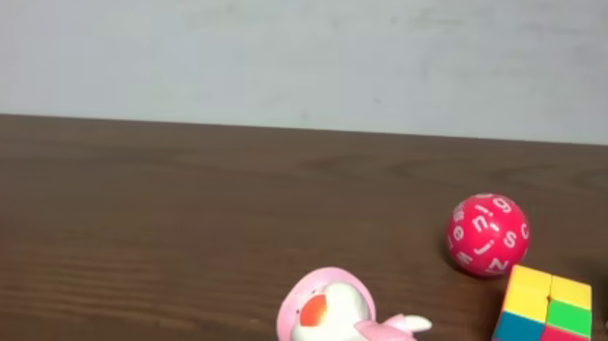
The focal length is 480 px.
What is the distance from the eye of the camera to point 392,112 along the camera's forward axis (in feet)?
1.95

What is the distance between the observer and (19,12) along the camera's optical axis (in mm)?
579

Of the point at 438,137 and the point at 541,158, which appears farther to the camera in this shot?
the point at 438,137

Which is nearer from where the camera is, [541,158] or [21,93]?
[541,158]

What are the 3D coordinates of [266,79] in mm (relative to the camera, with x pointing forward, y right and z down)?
(590, -45, -109)

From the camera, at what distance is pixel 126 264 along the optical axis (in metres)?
0.38

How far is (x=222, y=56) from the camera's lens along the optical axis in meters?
0.58

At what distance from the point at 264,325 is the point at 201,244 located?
0.363 ft

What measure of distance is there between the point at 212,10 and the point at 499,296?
0.43 meters

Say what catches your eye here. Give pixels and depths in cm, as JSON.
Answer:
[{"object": "bare white wall", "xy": [338, 18], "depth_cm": 54.7}]

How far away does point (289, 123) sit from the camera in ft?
2.02

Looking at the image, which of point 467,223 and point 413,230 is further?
point 413,230

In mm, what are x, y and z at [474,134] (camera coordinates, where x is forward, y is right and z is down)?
(597, 219, -46)

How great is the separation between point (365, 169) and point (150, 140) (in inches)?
10.29

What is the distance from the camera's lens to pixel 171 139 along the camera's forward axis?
23.20 inches

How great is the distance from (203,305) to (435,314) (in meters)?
0.17

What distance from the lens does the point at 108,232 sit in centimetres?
42.0

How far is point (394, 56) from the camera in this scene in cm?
56.0
